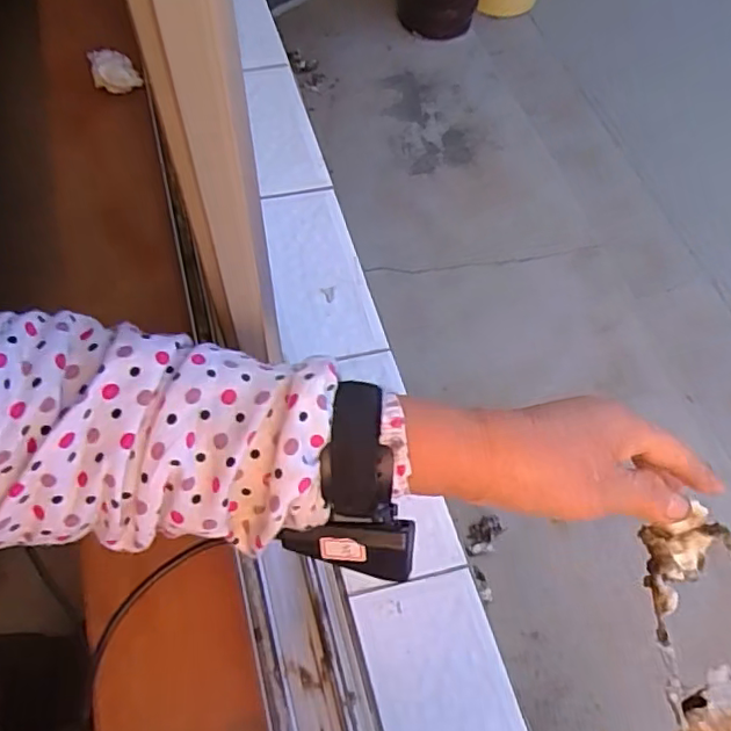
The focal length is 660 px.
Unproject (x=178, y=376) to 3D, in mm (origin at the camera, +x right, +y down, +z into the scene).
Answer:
(-89, 5, 307)

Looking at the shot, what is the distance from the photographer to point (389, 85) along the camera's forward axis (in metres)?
2.000

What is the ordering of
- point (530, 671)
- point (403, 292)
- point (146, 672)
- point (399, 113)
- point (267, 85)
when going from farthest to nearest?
point (399, 113), point (403, 292), point (530, 671), point (267, 85), point (146, 672)

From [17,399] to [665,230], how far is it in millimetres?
1910

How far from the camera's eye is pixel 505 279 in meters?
1.683

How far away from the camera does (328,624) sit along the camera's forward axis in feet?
1.534

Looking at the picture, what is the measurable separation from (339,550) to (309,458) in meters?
0.068

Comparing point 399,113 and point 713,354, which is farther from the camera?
point 399,113

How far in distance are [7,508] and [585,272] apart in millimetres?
1618

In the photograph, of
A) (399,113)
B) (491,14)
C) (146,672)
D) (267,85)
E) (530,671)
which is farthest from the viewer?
(491,14)

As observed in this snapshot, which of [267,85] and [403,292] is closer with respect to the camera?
[267,85]

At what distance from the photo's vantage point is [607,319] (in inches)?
66.31

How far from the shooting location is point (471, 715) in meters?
0.475

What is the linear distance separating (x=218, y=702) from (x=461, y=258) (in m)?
1.422

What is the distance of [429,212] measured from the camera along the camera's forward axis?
1.809 metres

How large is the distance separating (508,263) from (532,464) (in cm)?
143.3

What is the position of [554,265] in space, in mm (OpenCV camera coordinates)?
(475, -256, 1702)

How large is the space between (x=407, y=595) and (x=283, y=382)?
25.6cm

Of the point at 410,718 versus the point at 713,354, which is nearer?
the point at 410,718

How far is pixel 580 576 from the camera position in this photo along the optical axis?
1326mm

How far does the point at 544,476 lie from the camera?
325 millimetres

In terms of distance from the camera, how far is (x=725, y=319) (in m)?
1.831

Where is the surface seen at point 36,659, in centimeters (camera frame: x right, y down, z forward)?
(-50.7, 45.3, 99.4)
